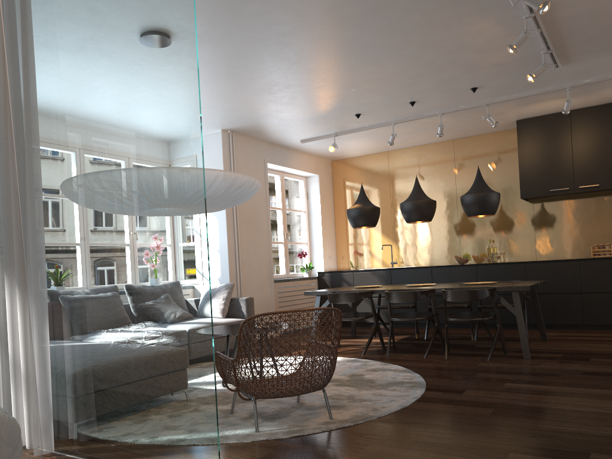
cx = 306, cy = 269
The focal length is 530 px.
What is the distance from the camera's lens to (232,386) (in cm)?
436

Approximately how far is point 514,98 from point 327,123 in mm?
2220

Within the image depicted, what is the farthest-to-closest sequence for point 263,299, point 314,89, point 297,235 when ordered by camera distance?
point 297,235 > point 263,299 > point 314,89

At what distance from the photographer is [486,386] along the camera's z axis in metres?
3.94

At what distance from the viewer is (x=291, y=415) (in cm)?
340

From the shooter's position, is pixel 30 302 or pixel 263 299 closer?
pixel 30 302

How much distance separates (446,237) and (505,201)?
101 centimetres

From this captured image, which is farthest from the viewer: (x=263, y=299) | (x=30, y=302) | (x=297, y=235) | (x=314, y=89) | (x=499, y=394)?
(x=297, y=235)

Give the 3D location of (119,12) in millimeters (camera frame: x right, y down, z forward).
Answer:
(-900, -1242, 2555)

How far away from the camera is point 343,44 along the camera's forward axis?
4.38 meters

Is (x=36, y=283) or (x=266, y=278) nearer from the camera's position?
(x=36, y=283)

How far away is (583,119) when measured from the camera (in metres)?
6.66

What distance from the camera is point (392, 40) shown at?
4.37 meters

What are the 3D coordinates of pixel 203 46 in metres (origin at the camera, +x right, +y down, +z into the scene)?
(-0.83, -1.80, 4.28)

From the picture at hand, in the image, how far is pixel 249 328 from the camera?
2987mm

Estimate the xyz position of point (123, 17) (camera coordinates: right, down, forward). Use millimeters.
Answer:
(-878, -1210, 2542)

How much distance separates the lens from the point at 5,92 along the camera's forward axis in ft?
5.29

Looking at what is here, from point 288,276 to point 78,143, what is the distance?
5.67 meters

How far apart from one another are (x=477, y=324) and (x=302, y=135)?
3.43 meters

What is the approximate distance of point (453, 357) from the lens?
521 centimetres

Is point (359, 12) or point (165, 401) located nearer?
point (165, 401)

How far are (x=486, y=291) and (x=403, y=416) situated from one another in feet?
6.96

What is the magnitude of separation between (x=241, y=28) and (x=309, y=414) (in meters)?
2.86
